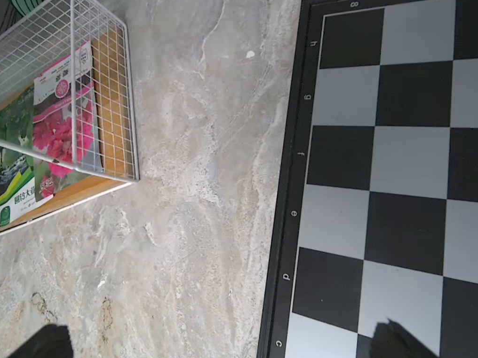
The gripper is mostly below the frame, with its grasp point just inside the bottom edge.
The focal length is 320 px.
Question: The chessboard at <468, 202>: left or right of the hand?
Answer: Right.

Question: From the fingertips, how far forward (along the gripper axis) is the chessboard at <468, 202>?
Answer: 8.8 cm.

